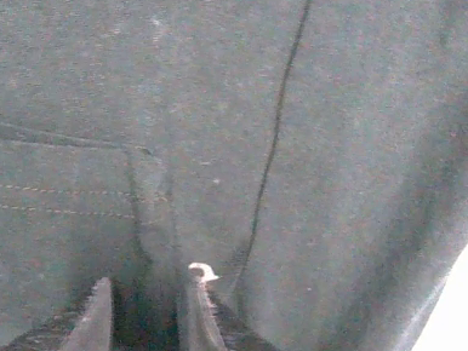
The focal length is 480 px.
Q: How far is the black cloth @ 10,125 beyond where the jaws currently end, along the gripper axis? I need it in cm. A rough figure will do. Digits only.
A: 3
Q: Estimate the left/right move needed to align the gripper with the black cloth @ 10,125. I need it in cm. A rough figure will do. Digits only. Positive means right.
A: -4
